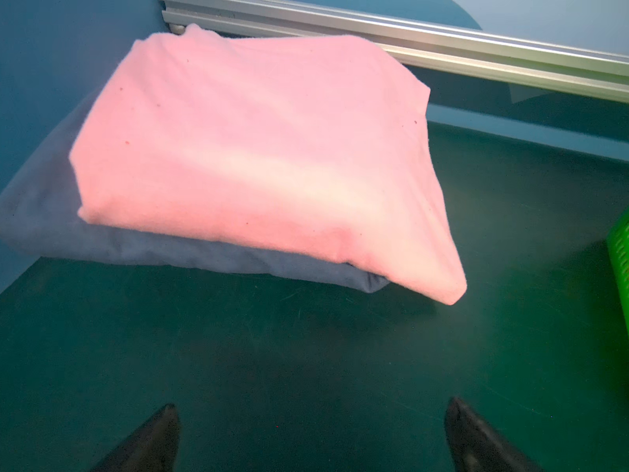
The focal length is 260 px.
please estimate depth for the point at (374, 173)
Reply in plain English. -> Maybe 6.1 in.
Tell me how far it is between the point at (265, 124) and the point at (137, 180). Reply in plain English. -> It's about 2.8 in.
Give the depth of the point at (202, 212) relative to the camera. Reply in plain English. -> It's about 5.0 in away.
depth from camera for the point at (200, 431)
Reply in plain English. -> Somewhere near 5.3 in.
